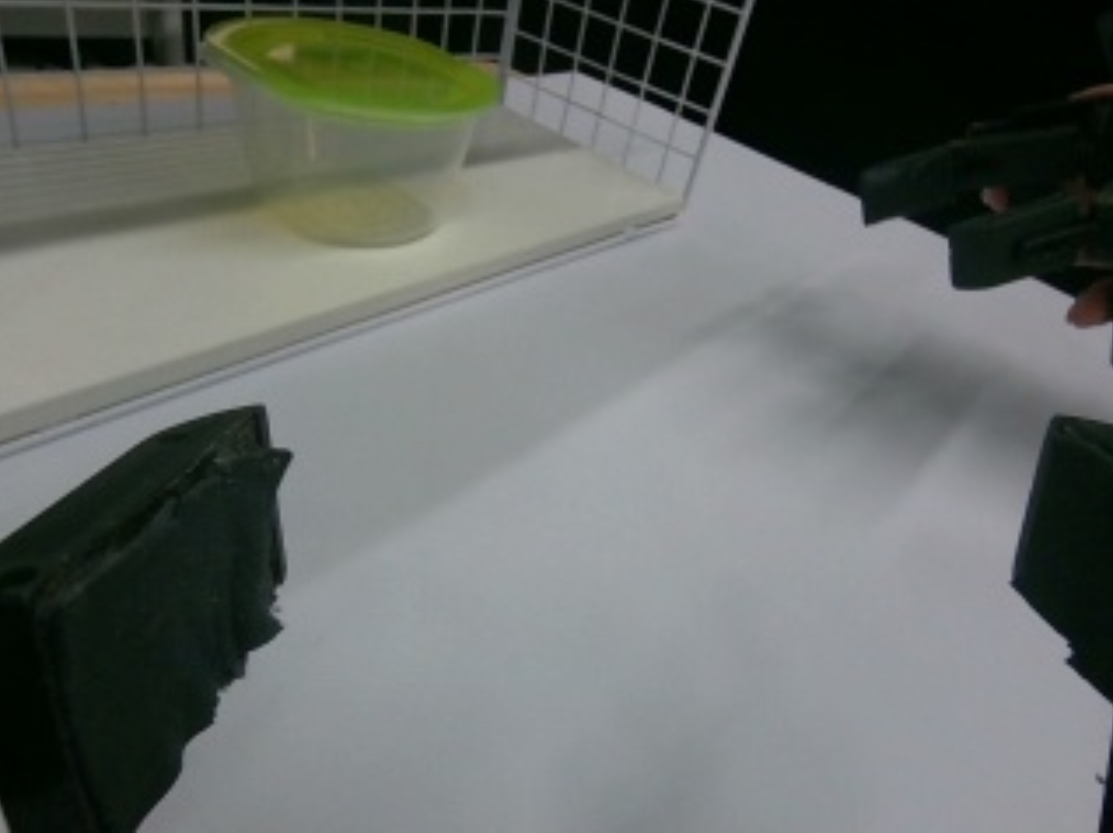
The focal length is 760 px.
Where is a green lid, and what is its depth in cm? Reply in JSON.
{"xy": [348, 71], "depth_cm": 30.5}
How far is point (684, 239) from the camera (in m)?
0.43
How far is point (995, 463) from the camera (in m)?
0.32
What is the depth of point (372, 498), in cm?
21.8
